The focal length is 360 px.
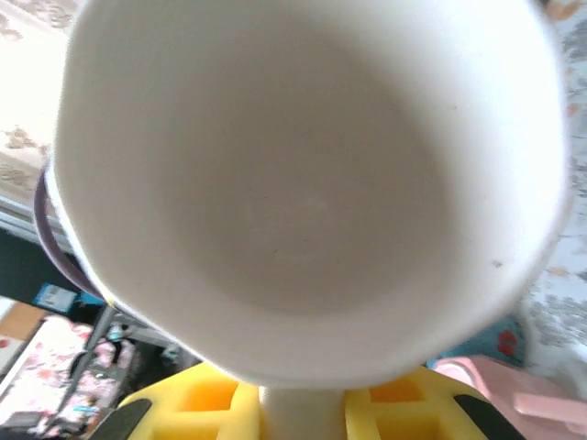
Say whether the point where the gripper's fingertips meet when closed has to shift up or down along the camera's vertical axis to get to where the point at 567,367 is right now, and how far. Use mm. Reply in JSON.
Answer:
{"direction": "down", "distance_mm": 99}

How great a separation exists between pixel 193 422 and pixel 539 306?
0.42m

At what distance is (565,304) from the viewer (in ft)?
1.14

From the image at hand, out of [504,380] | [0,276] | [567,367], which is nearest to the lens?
[504,380]

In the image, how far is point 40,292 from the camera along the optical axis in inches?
30.32

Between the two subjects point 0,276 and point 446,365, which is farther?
point 0,276

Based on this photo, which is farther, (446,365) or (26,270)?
(26,270)

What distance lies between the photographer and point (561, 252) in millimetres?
371

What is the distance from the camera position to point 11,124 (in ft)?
1.93

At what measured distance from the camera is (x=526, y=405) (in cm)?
26.4

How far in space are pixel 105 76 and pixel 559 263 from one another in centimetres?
44.0

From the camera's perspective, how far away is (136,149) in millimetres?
72

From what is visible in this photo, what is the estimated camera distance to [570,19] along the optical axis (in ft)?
1.64

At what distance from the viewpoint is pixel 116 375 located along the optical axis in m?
2.50

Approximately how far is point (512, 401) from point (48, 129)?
0.73 m

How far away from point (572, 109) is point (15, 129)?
82.6 centimetres

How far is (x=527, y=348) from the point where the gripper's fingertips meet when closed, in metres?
0.37

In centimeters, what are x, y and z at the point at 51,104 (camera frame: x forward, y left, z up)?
(58.6, 40.4, 19.0)

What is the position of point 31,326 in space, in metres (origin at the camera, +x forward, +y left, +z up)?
(2.467, 1.844, -0.747)

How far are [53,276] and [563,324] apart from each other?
90.8 centimetres

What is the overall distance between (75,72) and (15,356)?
3187 millimetres

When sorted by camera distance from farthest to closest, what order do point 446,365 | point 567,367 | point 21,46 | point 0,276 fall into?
point 0,276 → point 21,46 → point 567,367 → point 446,365

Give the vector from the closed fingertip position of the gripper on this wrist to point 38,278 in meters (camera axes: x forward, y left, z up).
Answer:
(0.675, 0.560, -0.091)

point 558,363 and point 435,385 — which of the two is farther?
point 558,363

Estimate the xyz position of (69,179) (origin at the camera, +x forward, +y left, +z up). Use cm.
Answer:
(5.6, 3.6, 0.6)

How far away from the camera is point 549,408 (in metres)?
0.26

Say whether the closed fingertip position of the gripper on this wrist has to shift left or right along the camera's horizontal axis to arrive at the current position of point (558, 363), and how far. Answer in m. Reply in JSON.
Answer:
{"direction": "right", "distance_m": 0.244}
